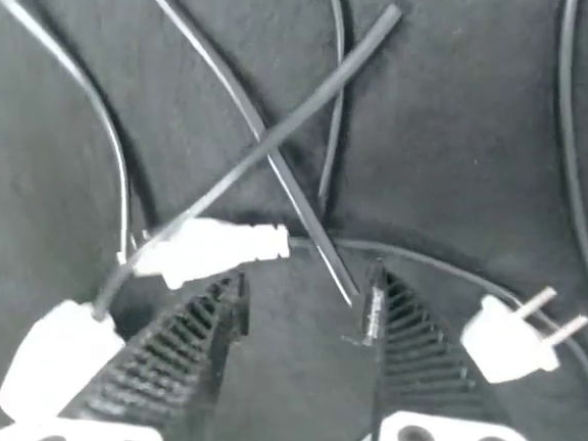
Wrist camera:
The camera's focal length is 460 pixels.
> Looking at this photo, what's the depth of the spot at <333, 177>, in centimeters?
Around 14.4 cm.
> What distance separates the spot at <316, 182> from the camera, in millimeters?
It's 146 mm away.
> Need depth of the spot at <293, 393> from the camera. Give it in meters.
I'd say 0.170 m.
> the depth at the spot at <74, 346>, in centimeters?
Somewhere near 16.3 cm.
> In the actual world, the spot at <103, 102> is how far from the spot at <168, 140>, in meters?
roughly 0.025 m
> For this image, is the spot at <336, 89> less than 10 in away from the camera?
Yes
